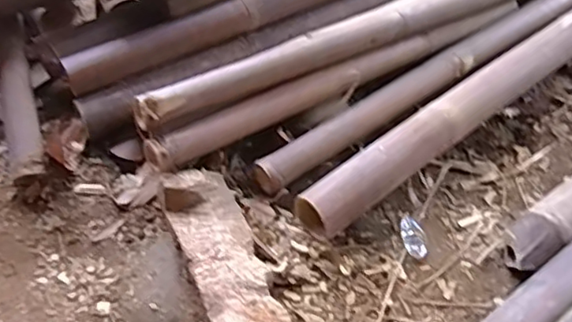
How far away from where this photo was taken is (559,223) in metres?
0.859

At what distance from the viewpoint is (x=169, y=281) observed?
0.800 m

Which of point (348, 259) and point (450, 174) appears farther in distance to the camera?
point (450, 174)

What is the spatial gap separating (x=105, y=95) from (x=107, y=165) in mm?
109

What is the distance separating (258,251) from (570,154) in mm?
547

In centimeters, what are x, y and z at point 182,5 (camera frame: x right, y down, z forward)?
(-17.2, -25.8, 96.3)

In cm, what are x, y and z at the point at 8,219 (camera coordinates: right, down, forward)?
(-39.8, 8.3, 84.3)

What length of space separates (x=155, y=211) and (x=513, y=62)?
0.645 meters

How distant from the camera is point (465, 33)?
1122 millimetres

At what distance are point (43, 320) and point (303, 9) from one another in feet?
2.185

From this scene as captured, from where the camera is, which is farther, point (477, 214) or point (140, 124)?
point (477, 214)

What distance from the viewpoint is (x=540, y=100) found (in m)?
1.099

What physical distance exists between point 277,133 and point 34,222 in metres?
0.392

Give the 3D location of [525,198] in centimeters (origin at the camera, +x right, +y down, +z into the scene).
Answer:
(35.9, 5.2, 96.2)

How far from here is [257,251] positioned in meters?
0.853

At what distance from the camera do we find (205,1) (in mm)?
979

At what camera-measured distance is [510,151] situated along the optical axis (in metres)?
1.025

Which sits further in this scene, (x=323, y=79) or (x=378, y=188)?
(x=323, y=79)

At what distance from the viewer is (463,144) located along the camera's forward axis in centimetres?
102.7

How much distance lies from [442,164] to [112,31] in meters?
0.571

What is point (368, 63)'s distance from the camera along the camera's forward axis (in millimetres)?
1024
